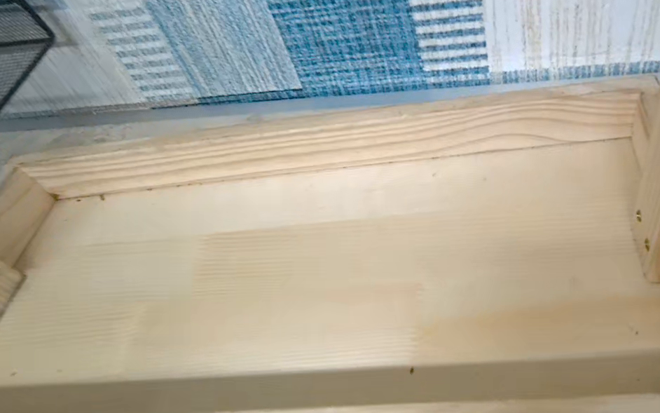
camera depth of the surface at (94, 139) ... 61 cm
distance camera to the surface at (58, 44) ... 62 cm
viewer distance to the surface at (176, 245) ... 45 cm
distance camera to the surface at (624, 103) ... 32 cm
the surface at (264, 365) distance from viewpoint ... 35 cm
